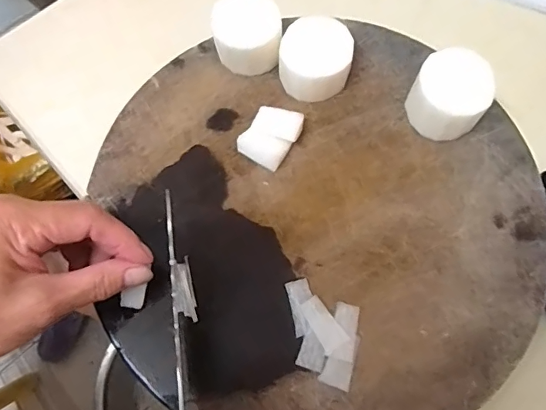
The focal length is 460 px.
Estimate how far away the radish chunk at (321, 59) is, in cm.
33.5
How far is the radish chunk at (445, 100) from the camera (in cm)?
31.9
